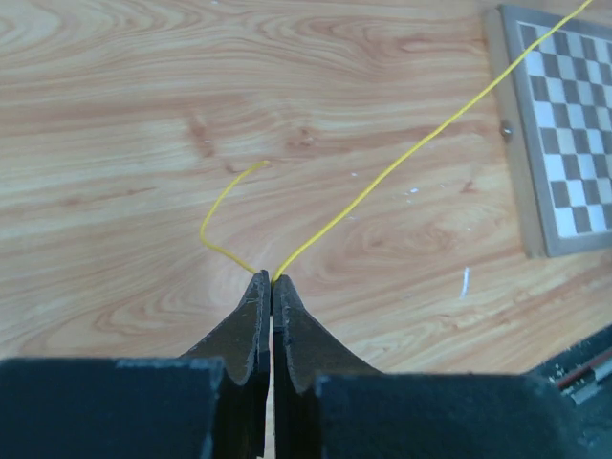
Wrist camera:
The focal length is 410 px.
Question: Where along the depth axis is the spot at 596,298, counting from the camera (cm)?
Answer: Roughly 52.7 centimeters

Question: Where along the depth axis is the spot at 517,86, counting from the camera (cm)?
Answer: Roughly 47.4 centimeters

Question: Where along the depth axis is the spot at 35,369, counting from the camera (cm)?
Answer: Roughly 3.2 centimeters

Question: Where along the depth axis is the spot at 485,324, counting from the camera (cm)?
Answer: Roughly 42.9 centimeters

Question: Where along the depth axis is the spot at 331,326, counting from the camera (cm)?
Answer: Roughly 34.2 centimeters

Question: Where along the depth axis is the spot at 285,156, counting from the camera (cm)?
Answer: Roughly 34.4 centimeters

